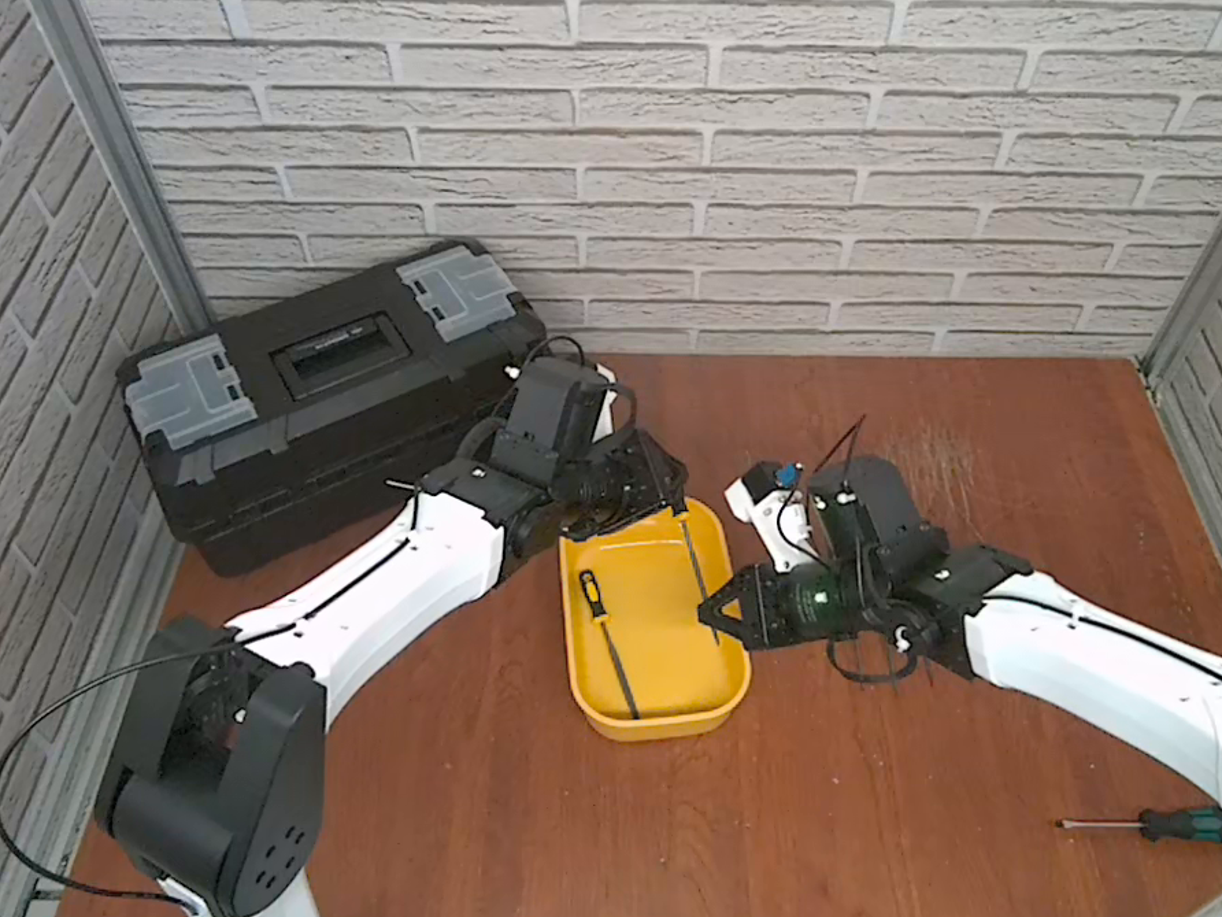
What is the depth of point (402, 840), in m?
0.864
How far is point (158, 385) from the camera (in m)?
0.956
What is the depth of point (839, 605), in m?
0.733
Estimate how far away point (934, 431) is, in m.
1.163
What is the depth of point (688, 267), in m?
1.173
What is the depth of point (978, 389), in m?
1.211
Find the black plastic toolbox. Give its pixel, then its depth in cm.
(303, 428), 94.1 cm
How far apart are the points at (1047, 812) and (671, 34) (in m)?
0.799
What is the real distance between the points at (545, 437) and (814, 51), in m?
0.529
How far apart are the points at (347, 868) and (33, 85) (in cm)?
75.7
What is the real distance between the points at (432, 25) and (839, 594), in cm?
65.2
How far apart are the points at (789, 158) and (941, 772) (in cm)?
63.7
